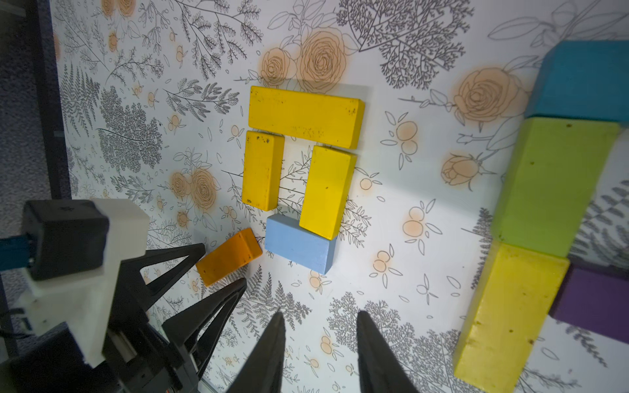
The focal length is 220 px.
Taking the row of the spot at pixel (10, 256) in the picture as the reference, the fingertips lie below it.
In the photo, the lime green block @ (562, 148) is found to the right of the gripper.
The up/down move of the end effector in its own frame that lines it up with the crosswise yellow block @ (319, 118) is 6.6 centimeters up.
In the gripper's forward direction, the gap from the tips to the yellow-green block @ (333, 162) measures 8.5 centimeters.
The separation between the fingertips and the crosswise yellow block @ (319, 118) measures 11.7 centimeters.
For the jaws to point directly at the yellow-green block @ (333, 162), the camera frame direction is up.
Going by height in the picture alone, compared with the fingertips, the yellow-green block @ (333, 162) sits higher.
